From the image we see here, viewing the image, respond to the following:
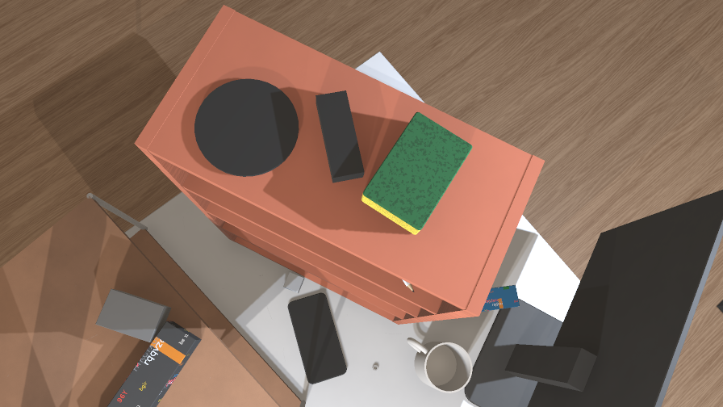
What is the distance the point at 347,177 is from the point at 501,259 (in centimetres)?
16.9

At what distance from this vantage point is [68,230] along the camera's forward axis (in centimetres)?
78.5

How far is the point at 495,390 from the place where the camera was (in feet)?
3.343

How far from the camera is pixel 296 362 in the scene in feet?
3.328

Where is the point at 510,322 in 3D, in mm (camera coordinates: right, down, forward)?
(290, 232, 1051)

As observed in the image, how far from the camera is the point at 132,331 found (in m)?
0.724

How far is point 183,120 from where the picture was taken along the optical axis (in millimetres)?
531

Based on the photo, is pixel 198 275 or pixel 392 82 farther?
pixel 392 82

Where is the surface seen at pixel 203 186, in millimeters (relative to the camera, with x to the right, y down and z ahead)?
(-192, -20, 654)

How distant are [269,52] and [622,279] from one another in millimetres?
628

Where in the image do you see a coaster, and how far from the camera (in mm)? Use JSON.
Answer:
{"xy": [246, 127], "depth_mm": 530}

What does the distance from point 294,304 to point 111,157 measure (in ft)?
3.853

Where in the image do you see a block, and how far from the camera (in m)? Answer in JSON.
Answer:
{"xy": [294, 283], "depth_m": 1.019}

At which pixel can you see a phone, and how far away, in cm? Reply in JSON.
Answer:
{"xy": [317, 338], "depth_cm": 101.9}

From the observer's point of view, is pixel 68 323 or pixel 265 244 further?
pixel 265 244

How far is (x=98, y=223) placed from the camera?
31.13 inches

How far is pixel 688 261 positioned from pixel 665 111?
163.2cm

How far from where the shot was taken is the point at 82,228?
2.583 feet

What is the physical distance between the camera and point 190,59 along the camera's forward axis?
0.546 meters

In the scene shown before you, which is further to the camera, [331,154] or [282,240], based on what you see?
[282,240]
